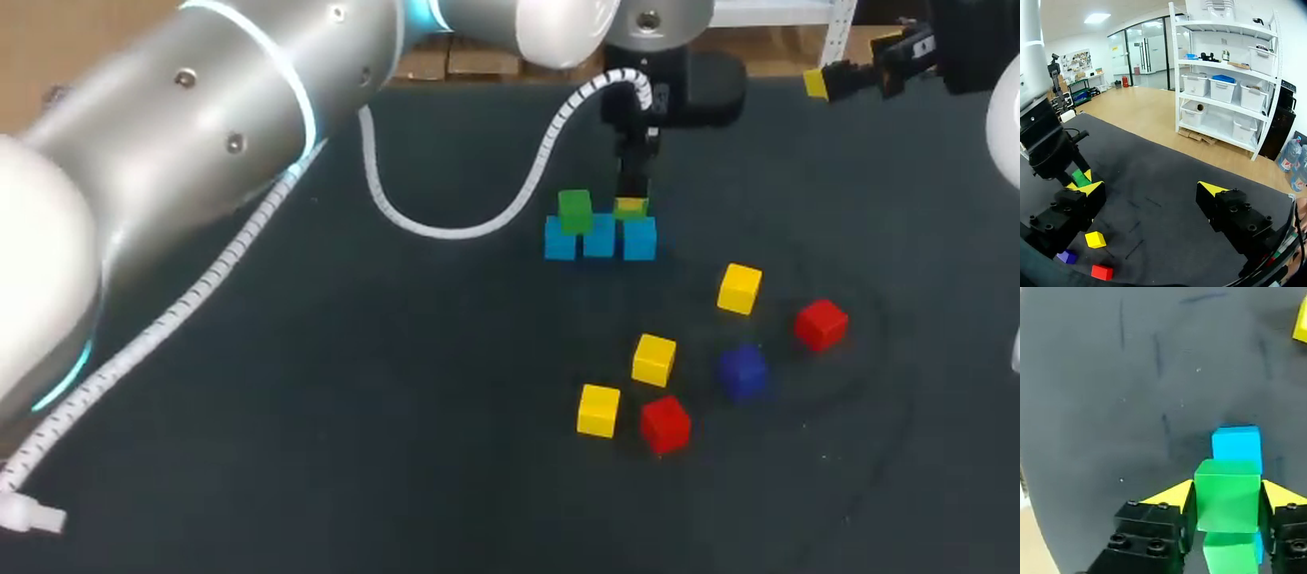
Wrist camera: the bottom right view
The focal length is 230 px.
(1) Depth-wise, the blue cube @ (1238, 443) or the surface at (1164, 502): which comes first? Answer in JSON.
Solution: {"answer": "surface at (1164, 502)"}
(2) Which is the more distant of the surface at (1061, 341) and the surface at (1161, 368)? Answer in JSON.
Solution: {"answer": "surface at (1061, 341)"}
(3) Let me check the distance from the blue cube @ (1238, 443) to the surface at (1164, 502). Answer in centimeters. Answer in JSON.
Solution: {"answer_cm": 7.0}
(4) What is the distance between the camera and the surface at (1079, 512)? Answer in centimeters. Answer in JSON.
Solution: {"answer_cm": 23.9}
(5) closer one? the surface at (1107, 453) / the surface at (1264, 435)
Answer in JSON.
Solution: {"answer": "surface at (1264, 435)"}
